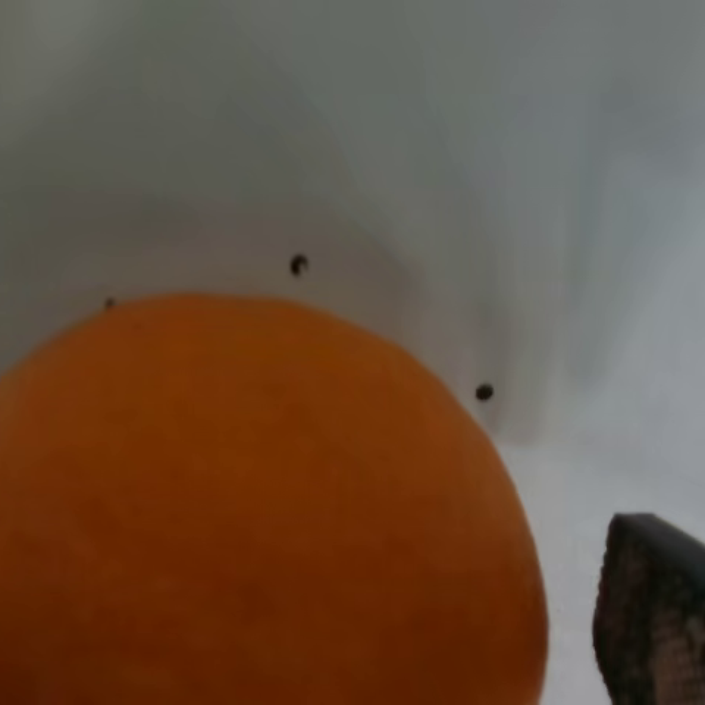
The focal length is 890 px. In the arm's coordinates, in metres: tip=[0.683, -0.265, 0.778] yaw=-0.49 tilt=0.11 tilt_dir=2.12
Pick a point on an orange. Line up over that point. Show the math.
Orange: pixel (238, 514)
Spot straight below the gripper: (258, 576)
Error right in the picture ≈ -0.002 m
Error up in the picture ≈ 0.017 m
Picture right, in the arm's axes = (cos(yaw), sin(yaw)) = (cos(-0.49), sin(-0.49)) = (0.882, -0.471)
Picture up, in the arm's axes = (-sin(yaw), cos(yaw)) = (0.471, 0.882)
Move = error right × picture right + error up × picture up = -0.002 × (0.882, -0.471) + 0.017 × (0.471, 0.882) = (0.006, 0.016) m
Goal = tip + move = (0.683, -0.265) + (0.006, 0.016) = (0.689, -0.249) m
Length of the move = √(0.006² + 0.016²) = 0.017 m
Lined up to begin with (within 0.02 m)? 0.017 < 0.02, so yes
